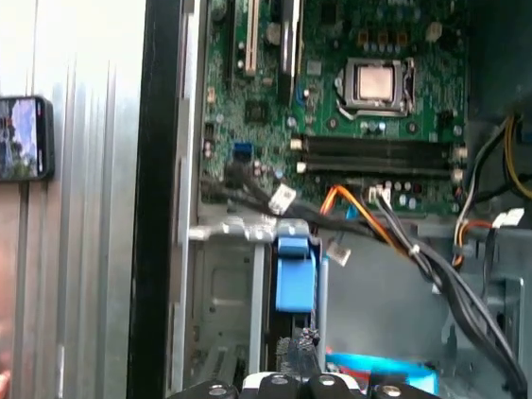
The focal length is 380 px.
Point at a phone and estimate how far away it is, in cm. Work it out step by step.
Position in the image: (11, 128)
Opposite edges: (12, 97), (12, 181)
Size in the image = 181 − 97 = 84 px
Actual size ≈ 7.8 cm
Distance = focal length × actual size / size in the image = 380 × 7.8 / 84 = 35.3 cm
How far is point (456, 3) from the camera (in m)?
0.351
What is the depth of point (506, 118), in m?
0.342
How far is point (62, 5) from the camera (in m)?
0.363
